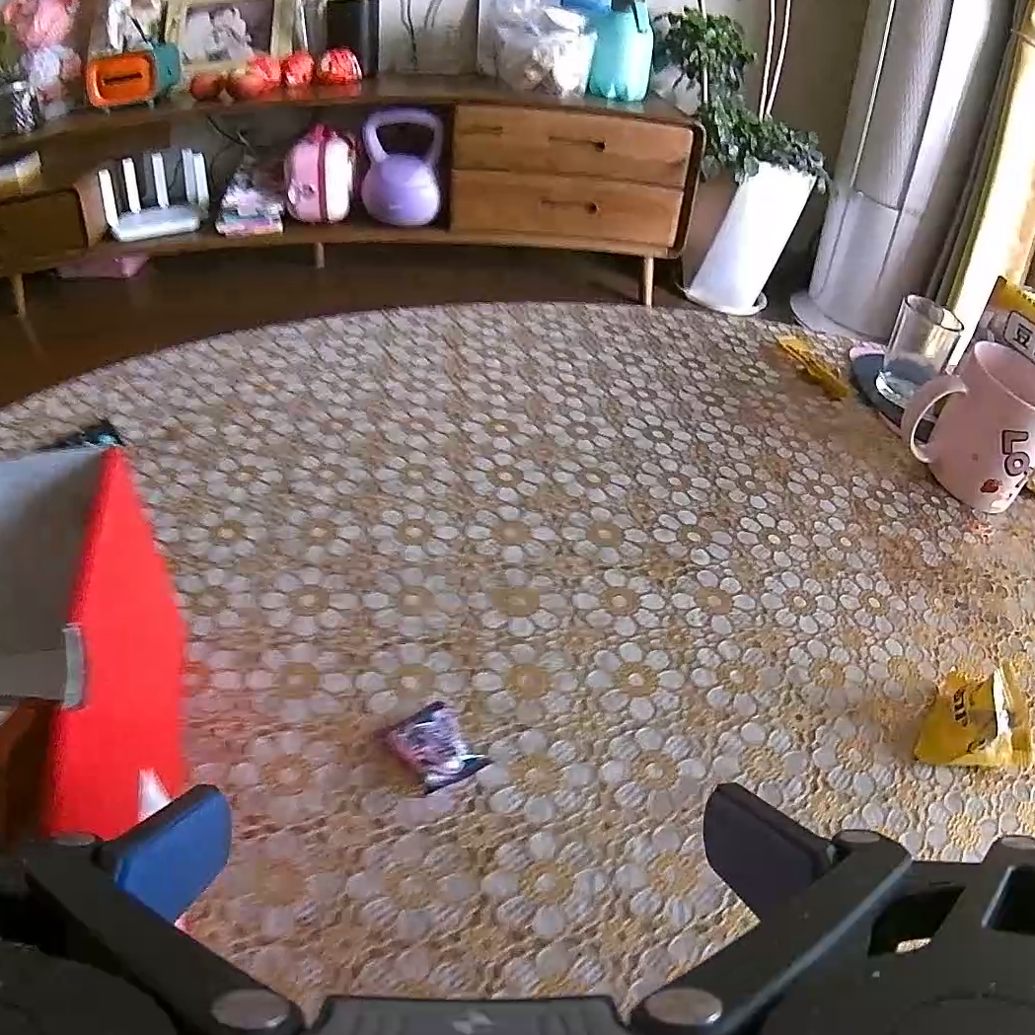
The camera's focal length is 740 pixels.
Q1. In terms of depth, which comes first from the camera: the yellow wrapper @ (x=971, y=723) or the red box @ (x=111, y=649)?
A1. red box

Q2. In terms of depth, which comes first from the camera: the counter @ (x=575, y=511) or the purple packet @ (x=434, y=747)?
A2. purple packet

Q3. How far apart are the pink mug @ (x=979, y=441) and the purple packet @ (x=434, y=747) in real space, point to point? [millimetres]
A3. 399

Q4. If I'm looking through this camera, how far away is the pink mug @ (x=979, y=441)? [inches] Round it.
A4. 15

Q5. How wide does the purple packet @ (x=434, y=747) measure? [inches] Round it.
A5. 1

